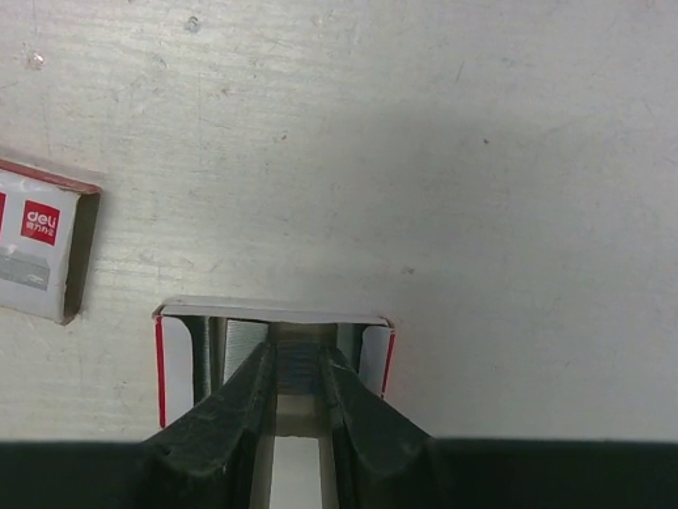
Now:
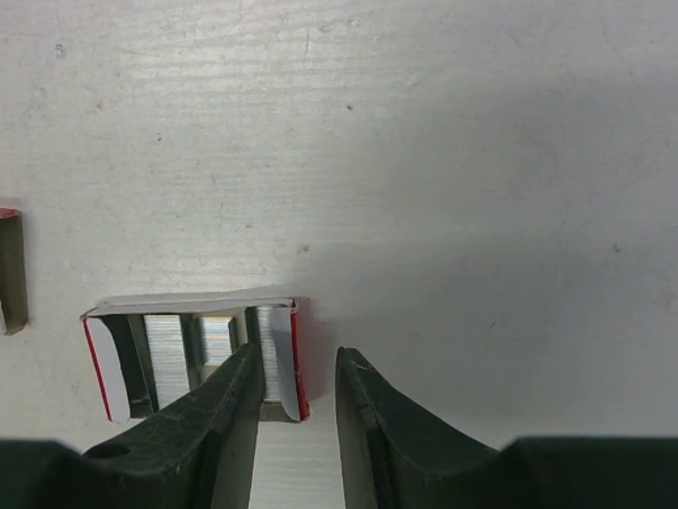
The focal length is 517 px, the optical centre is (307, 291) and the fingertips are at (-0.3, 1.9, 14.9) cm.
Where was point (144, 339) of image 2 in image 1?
[223, 345]
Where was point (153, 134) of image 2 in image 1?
[278, 131]
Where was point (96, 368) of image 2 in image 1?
[159, 371]
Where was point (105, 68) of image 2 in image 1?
[241, 53]
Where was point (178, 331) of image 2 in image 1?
[263, 340]
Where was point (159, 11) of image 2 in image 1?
[315, 6]
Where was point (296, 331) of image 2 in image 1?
[391, 352]
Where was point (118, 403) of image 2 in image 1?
[177, 410]
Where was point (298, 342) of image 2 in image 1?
[390, 362]
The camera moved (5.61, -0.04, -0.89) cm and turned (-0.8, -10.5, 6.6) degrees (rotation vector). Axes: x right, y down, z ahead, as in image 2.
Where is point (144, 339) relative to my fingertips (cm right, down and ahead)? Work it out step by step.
In image 1: (223, 345)
Lens distortion: small
Corrected for the turn = (223, 345) rotated by (0.8, 10.5, -6.6) degrees = (325, 341)
Disparity in x = 325 - 144 = 181 px
Pixels from centre = 325 - 307 = 18 px
Depth = (focal length * move right - pixels from centre * move ahead) / disparity = (517 * 5.61 - 18 * (-0.89)) / 181 = (2900.37 - (-16.02)) / 181 = 2916.39 / 181 = 16.1 cm
Right of the camera = (x - centre x) * depth / focal length = (144 - 307) * 16.1 / 517 = -5.1 cm
Down from the camera = (y - centre y) * depth / focal length = (339 - 291) * 16.1 / 517 = 1.5 cm
From the fingertips = (right, down, depth) - fingertips = (-5.1, 1.5, 16.1) - (-0.3, 1.9, 14.9) = (-4.8, -0.4, 1.2) cm
If I closed now, would that point be between the fingertips? maybe
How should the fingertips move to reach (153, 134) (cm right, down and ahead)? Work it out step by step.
In image 1: (278, 131)
Lens distortion: small
Corrected for the turn = (278, 131) rotated by (0.8, 10.5, -6.6) degrees = (354, 121)
Disparity in x = 354 - 153 = 201 px
Pixels from centre = 354 - 307 = 47 px
Depth = (focal length * move right - pixels from centre * move ahead) / disparity = (517 * 5.61 - 47 * (-0.89)) / 201 = (2900.37 - (-41.83)) / 201 = 2942.2 / 201 = 14.6 cm
Right of the camera = (x - centre x) * depth / focal length = (153 - 307) * 14.6 / 517 = -4.3 cm
Down from the camera = (y - centre y) * depth / focal length = (134 - 291) * 14.6 / 517 = -4.4 cm
From the fingertips = (right, down, depth) - fingertips = (-4.3, -4.4, 14.6) - (-0.3, 1.9, 14.9) = (-4.0, -6.3, -0.3) cm
If I closed now, would that point be between the fingertips? no
